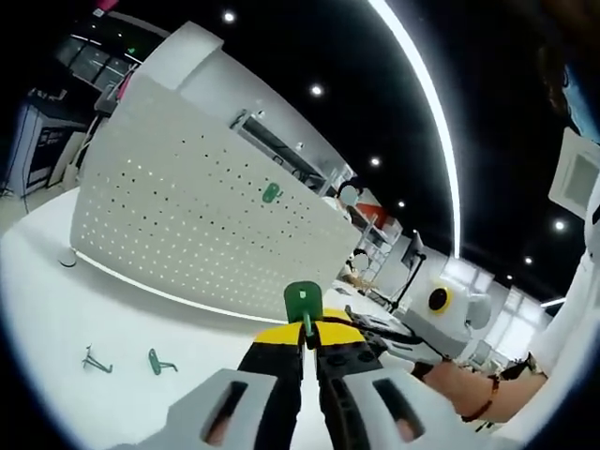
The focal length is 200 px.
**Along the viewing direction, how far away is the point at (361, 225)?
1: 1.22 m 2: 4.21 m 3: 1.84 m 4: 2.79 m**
2: 4.21 m

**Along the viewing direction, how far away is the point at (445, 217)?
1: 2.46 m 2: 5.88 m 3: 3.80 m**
3: 3.80 m

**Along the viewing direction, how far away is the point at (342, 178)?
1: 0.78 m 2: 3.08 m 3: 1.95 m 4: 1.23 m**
2: 3.08 m

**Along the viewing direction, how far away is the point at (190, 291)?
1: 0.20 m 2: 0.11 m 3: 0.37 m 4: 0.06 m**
3: 0.37 m

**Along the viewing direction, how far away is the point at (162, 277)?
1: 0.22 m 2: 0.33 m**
2: 0.33 m

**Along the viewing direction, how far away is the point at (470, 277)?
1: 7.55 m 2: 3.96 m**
2: 3.96 m

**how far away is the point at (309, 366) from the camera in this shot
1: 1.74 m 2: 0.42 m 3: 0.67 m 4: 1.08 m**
2: 0.42 m

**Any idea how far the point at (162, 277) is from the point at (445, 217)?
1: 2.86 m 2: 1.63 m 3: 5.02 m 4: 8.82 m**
3: 5.02 m

